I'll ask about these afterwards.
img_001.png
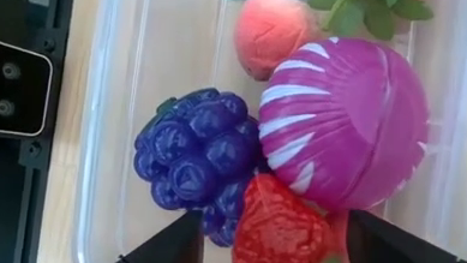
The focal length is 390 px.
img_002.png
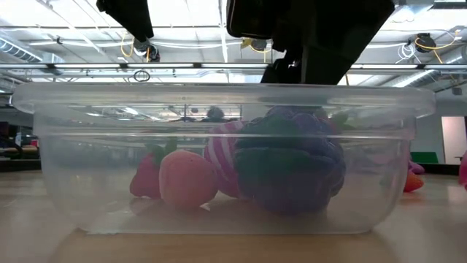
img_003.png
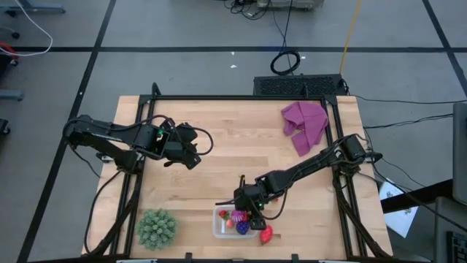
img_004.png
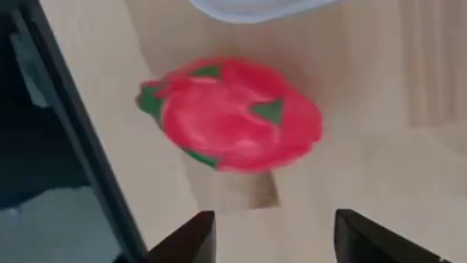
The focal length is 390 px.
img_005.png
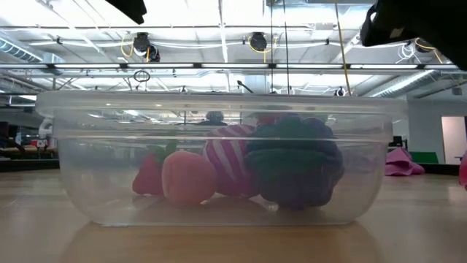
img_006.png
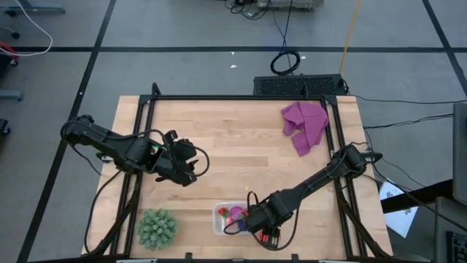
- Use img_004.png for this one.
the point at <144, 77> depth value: 197 mm
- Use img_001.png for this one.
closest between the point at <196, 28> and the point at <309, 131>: the point at <309, 131>
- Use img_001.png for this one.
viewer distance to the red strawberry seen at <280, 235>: 103 mm
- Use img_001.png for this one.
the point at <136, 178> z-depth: 191 mm
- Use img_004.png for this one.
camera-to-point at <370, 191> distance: 192 mm
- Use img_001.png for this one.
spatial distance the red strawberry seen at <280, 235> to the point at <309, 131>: 29 mm
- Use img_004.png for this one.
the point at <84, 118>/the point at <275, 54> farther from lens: the point at <84, 118>
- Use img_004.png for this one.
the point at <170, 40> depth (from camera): 187 mm
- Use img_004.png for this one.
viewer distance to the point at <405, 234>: 196 mm
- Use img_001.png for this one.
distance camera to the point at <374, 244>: 86 mm
